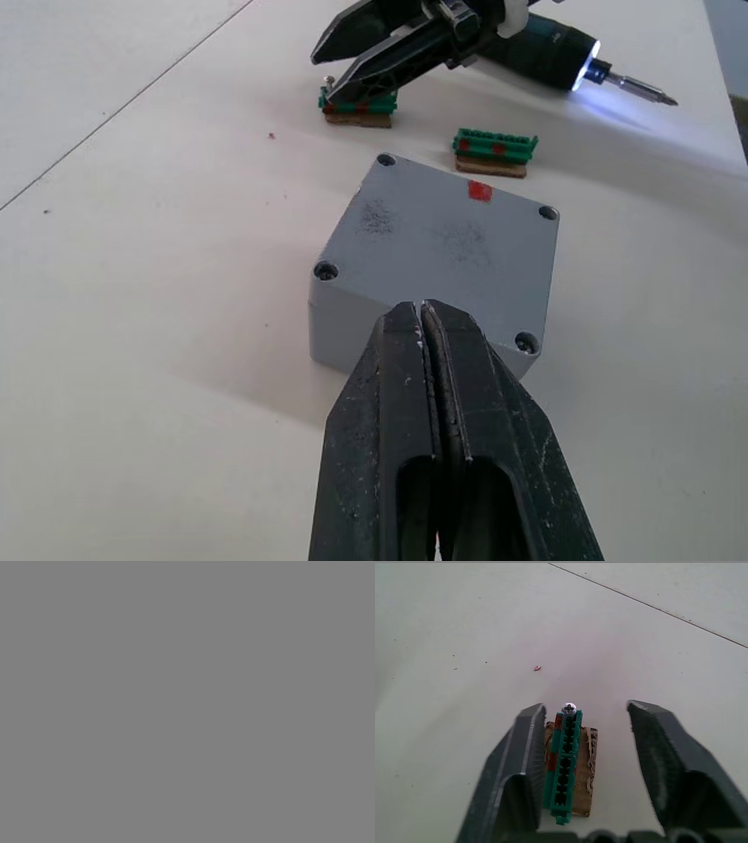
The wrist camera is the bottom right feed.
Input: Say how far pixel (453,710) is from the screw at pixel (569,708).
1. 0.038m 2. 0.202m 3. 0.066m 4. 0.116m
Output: 3. 0.066m
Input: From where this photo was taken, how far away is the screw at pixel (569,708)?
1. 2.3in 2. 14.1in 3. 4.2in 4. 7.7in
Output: 3. 4.2in
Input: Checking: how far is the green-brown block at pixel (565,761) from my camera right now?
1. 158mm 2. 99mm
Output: 2. 99mm
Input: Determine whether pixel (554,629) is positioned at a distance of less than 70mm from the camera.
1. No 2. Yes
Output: 1. No
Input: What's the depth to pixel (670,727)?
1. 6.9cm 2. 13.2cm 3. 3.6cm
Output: 1. 6.9cm
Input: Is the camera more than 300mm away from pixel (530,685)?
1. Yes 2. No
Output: 2. No
